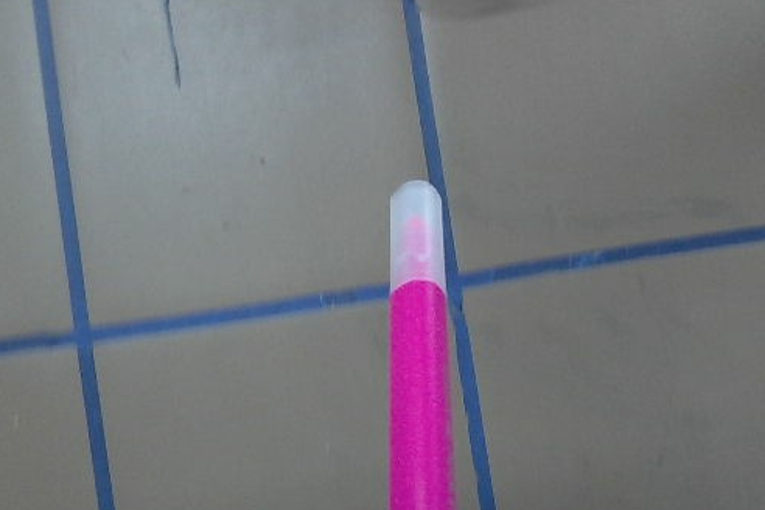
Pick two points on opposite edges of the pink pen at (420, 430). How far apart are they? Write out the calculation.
True size ≈ 1.4 cm
Edge pixels: (391, 432), (450, 429)
Size in pixels = √((450 − 391)² + (432 − 429)²) = 59 px
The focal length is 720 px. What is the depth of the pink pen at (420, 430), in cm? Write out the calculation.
Distance from the camera = focal length × true size / size in pixels = 720 × 1.4 / 59 = 17.1 cm
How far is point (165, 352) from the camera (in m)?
0.467
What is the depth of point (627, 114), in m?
0.472
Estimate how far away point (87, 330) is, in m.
0.467
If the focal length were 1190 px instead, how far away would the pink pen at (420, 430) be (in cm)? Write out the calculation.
Distance from the camera = focal length × true size / size in pixels = 1190 × 1.4 / 59 = 28.2 cm
